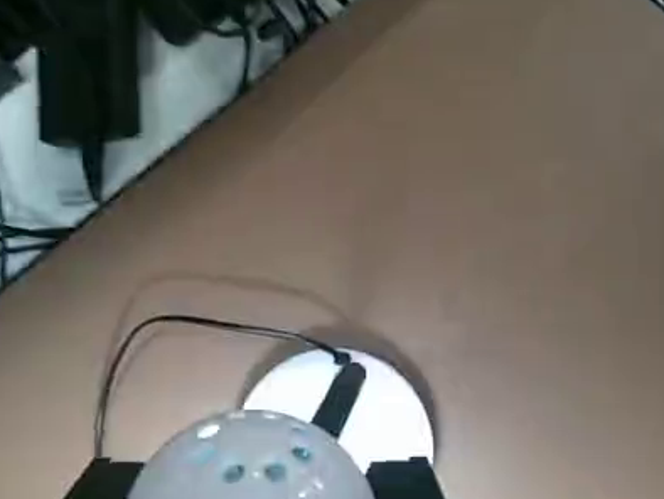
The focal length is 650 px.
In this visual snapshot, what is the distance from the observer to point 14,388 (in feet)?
1.636

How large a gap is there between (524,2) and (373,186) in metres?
0.215

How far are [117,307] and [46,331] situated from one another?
0.197 ft

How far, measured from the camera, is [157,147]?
0.563 m

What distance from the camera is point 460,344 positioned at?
0.502m

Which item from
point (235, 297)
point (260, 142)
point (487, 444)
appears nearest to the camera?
point (487, 444)

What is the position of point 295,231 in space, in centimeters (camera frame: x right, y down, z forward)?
(-3.0, -1.4, 52.9)

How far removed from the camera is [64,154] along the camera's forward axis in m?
0.561

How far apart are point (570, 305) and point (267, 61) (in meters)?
0.329

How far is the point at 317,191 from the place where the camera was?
1.763ft

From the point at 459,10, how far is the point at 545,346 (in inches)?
11.69

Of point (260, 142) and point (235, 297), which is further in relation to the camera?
point (260, 142)

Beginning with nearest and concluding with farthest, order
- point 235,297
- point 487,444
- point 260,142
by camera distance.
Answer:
point 487,444, point 235,297, point 260,142

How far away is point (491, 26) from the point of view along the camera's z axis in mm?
575

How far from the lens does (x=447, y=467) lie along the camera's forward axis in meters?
0.478

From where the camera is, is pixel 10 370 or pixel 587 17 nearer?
pixel 10 370

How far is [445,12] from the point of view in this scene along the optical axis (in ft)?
1.900

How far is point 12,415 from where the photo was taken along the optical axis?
493 mm

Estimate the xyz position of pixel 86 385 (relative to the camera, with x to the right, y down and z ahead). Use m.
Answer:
(-0.192, 0.107, 0.498)

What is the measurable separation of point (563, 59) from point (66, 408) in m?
0.498

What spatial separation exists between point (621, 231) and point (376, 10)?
27.8 cm

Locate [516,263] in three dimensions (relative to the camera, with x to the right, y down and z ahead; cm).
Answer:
(14.4, 1.2, 51.8)
